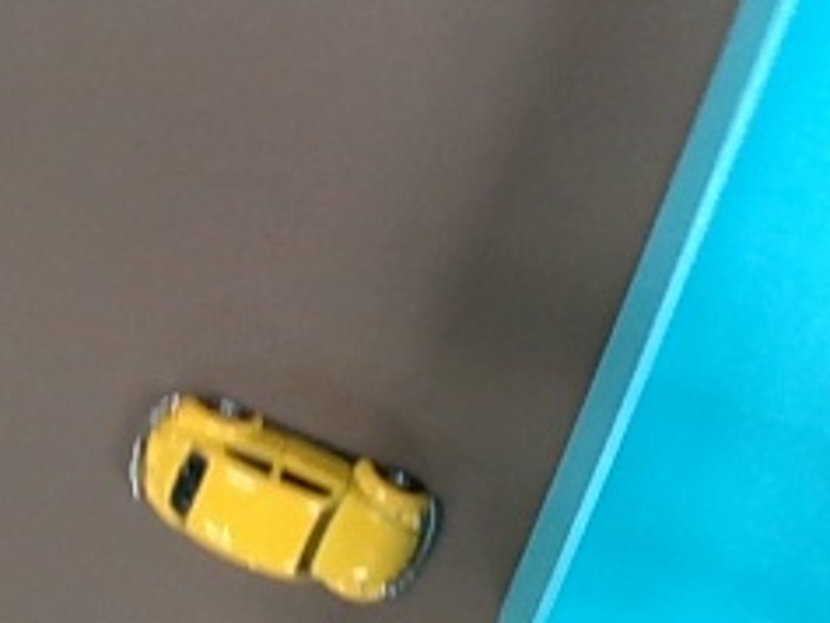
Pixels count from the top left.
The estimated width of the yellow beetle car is 50 mm.
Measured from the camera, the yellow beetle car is 482 mm away.
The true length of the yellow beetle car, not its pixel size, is 112 mm.
